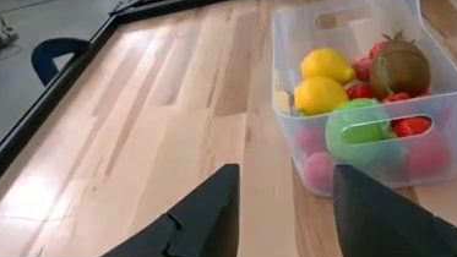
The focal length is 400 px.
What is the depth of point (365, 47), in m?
0.463
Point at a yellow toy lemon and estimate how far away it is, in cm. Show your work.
Location: (324, 64)
Endpoints: (302, 61), (351, 68)
Size in pixels = √((351 − 302)² + (68 − 61)²) = 49 px
Physical size ≈ 4.6 cm
Depth = focal length × physical size ÷ size in pixels = 400 × 4.6 ÷ 49 = 37.6 cm
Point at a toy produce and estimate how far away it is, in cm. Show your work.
Location: (400, 63)
Endpoints: (373, 65), (429, 65)
Size in pixels = 429 − 373 = 56 px
Physical size ≈ 4.5 cm
Depth = focal length × physical size ÷ size in pixels = 400 × 4.5 ÷ 56 = 32.1 cm
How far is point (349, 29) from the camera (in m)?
0.507
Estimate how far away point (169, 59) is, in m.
0.568
